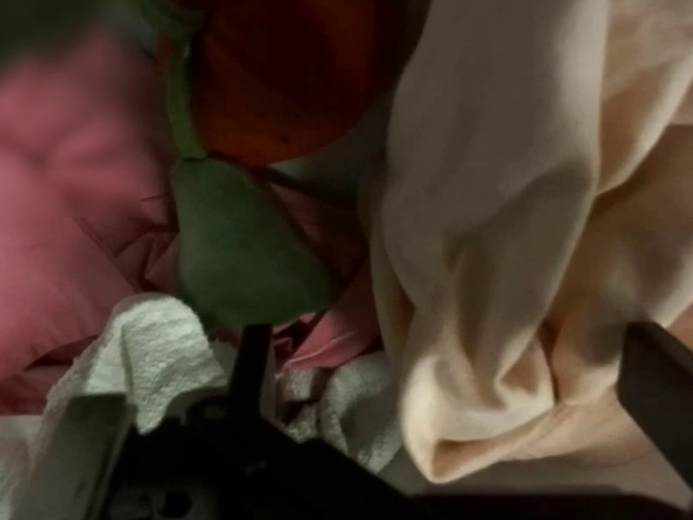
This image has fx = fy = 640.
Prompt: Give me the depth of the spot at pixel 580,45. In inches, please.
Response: About 5.0 inches

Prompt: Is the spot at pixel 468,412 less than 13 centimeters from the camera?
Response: No

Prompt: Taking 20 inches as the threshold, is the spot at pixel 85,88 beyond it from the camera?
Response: No

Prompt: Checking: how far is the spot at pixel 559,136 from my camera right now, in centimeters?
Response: About 13.3 centimeters

